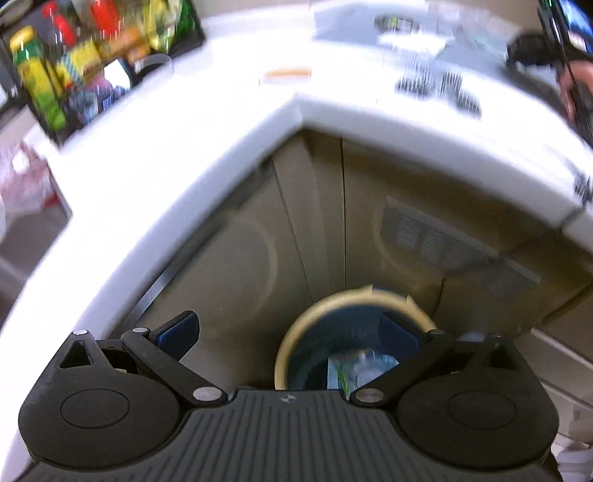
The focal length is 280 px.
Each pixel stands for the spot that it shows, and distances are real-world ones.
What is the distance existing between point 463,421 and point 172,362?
0.268 ft

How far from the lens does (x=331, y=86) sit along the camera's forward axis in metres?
0.236

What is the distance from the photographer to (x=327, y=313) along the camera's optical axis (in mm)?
493

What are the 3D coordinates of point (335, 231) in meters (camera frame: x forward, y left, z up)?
(0.477, -0.078, 0.026)

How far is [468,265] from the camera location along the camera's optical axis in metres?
0.313

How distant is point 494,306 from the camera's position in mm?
327

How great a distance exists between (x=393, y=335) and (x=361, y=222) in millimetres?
307

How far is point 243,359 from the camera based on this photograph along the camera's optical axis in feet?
1.512

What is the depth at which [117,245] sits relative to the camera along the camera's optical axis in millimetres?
189

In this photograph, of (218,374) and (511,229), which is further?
(218,374)

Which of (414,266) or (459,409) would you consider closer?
(459,409)

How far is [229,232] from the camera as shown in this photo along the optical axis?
289 millimetres

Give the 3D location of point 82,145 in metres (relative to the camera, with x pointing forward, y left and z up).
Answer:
(0.335, 0.343, 0.166)

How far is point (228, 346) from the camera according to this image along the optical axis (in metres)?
0.394

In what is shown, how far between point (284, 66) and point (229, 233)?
201 mm

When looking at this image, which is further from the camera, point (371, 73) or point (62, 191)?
point (62, 191)

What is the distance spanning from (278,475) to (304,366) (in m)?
0.572

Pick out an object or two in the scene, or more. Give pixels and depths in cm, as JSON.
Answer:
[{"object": "round bin", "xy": [293, 334], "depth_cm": 47.5}, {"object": "white counter", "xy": [185, 148], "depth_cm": 24.0}, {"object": "snack tray", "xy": [93, 56], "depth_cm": 33.4}]
